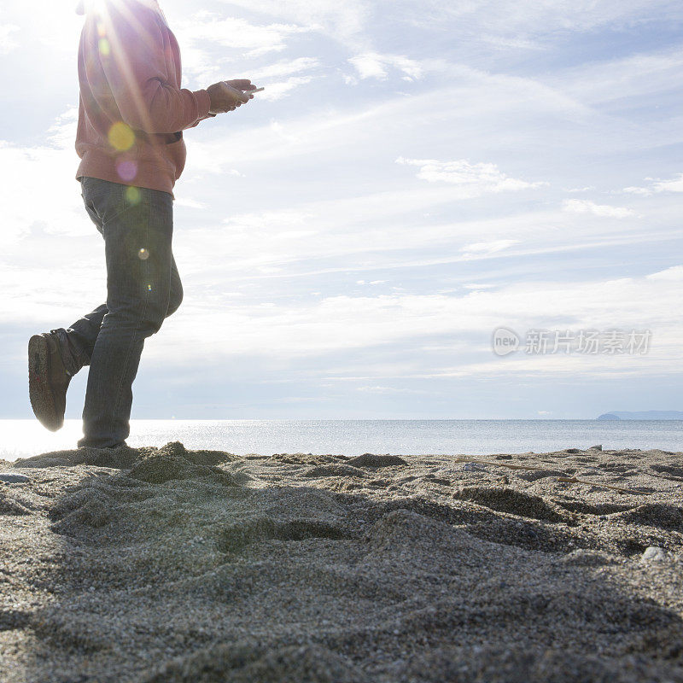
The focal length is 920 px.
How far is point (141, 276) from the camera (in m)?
2.769
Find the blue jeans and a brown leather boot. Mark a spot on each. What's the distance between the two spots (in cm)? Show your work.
Blue jeans: pixel (124, 306), depth ≈ 277.5 cm
Brown leather boot: pixel (47, 380), depth ≈ 282.4 cm
Offset in the image plane ≈ 33.5 cm
Depth offset = 282.4 − 277.5 = 4.9 cm
Total distance = √(offset in the image plane² + depth offset²) = √(33.5² + 4.9²) = 33.9 cm
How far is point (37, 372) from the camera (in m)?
2.814
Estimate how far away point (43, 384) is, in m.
2.819
